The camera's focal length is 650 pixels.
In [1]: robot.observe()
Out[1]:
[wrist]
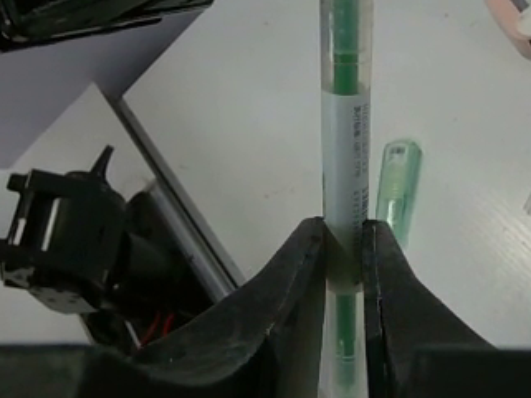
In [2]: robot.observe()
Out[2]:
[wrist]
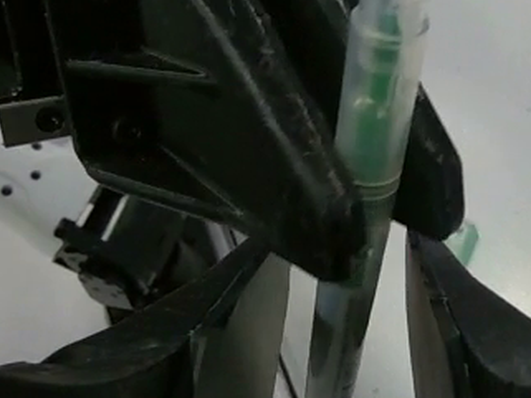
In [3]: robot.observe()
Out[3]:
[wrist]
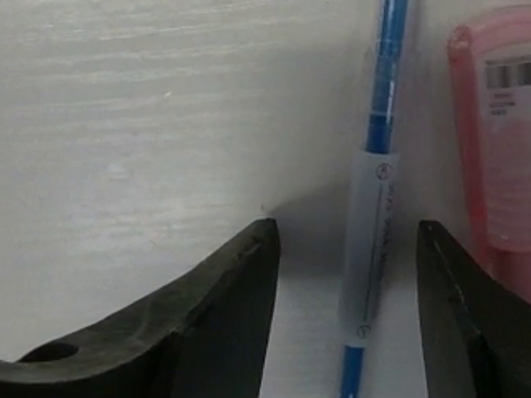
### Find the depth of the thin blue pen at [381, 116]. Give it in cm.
13.5 cm.

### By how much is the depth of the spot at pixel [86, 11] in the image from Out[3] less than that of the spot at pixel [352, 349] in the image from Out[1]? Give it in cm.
2.7 cm.

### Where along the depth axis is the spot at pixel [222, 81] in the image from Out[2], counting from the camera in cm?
10.0 cm.

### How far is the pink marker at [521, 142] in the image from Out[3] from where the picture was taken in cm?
12.6 cm.

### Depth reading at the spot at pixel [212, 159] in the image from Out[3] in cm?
14.6 cm.

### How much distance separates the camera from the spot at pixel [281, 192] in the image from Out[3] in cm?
14.7 cm.

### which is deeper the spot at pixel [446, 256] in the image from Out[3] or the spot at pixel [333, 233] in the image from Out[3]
The spot at pixel [333, 233] in the image from Out[3].

